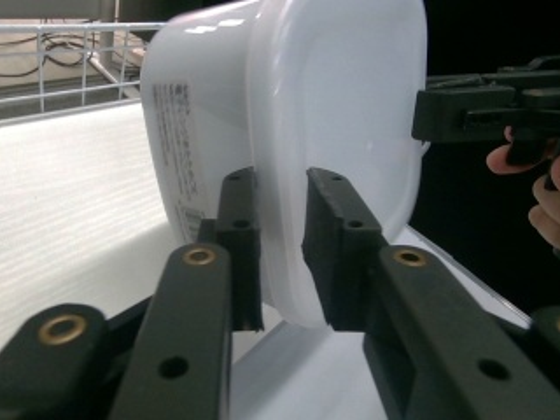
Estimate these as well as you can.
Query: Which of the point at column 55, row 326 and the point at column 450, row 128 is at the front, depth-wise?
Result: the point at column 55, row 326
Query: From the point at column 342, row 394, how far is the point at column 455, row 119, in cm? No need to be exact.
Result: approx. 31cm
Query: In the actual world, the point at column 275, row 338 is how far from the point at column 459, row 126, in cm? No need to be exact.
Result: approx. 30cm
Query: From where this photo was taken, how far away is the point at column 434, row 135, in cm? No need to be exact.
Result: approx. 18cm
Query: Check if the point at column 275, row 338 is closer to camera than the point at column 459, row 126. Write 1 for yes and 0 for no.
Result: 0
